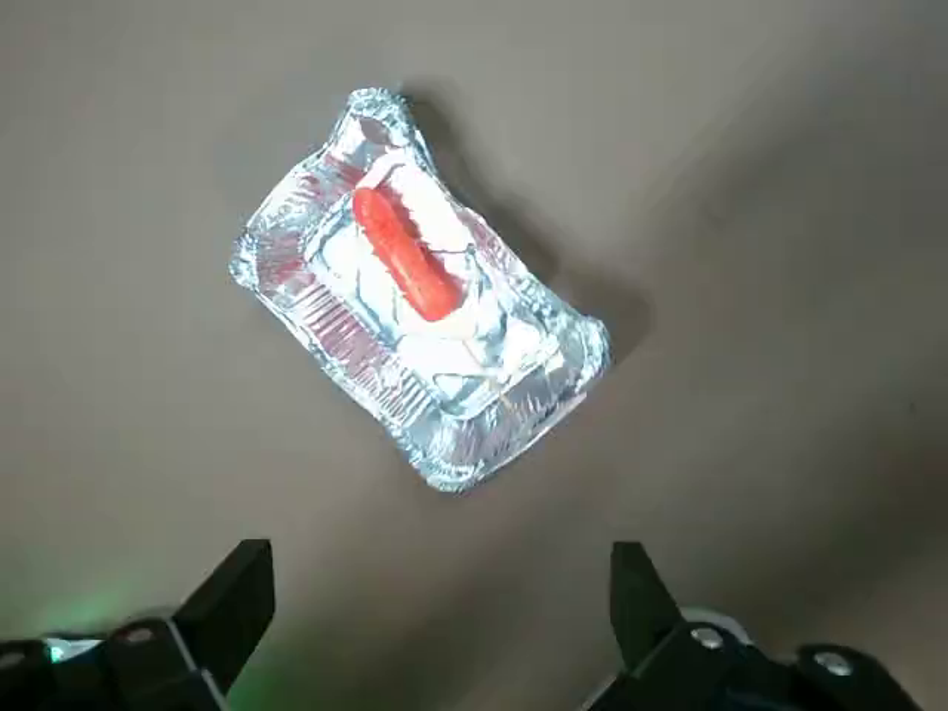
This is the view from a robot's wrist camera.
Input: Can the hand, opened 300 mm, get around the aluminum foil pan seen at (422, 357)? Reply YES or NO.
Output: YES
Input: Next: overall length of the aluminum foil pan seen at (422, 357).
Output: 223 mm
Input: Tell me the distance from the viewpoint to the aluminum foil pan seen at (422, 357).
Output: 411 mm
